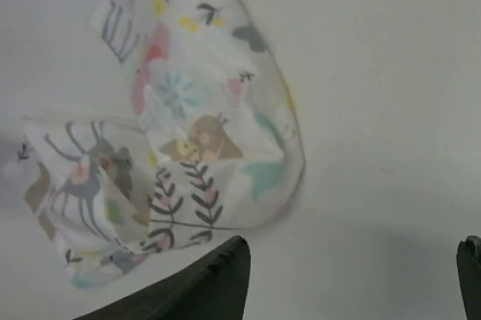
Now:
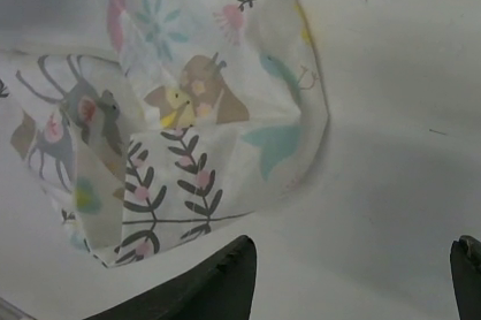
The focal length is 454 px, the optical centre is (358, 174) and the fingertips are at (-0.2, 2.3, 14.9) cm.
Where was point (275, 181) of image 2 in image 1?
[263, 204]
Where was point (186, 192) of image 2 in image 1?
[197, 204]
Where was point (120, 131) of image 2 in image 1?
[132, 179]
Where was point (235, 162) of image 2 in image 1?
[233, 186]
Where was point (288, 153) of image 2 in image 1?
[273, 184]
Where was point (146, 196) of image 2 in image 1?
[168, 203]
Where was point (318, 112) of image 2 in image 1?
[296, 157]
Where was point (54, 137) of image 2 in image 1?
[81, 179]
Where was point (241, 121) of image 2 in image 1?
[238, 158]
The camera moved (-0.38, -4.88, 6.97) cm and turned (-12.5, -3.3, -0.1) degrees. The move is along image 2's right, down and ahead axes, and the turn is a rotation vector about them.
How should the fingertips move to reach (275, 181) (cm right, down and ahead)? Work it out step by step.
In image 1: (263, 204)
Lens distortion: small
Without the rotation = (263, 204) rotated by (12.5, 3.3, 0.1) degrees = (289, 104)
Shift in y = 104 - 181 = -77 px
Pixels from centre = 104 - 174 = -70 px
Depth = (focal length * move down - pixels from centre * move ahead) / shift = (454 * (-4.88) - (-70) * 6.97) / (-77) = (-2215.52 - (-487.9)) / (-77) = -1727.62 / (-77) = 22.4 cm
Right of the camera = (x - centre x) * depth / focal length = (275 - 358) * 22.4 / 454 = -4.1 cm
Down from the camera = (y - centre y) * depth / focal length = (181 - 174) * 22.4 / 454 = 0.3 cm
From the fingertips = (right, down, depth) - fingertips = (-4.1, 0.3, 22.4) - (-0.2, 2.3, 14.9) = (-3.9, -2.0, 7.5) cm
Between the fingers? no
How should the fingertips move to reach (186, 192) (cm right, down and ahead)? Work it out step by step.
In image 1: (197, 204)
Lens distortion: small
Without the rotation = (197, 204) rotated by (12.5, 3.3, 0.1) degrees = (225, 104)
Shift in y = 104 - 192 = -88 px
Pixels from centre = 104 - 174 = -70 px
Depth = (focal length * move down - pixels from centre * move ahead) / shift = (454 * (-4.88) - (-70) * 6.97) / (-88) = (-2215.52 - (-487.9)) / (-88) = -1727.62 / (-88) = 19.6 cm
Right of the camera = (x - centre x) * depth / focal length = (186 - 358) * 19.6 / 454 = -7.4 cm
Down from the camera = (y - centre y) * depth / focal length = (192 - 174) * 19.6 / 454 = 0.8 cm
From the fingertips = (right, down, depth) - fingertips = (-7.4, 0.8, 19.6) - (-0.2, 2.3, 14.9) = (-7.2, -1.5, 4.7) cm
Between the fingers? no
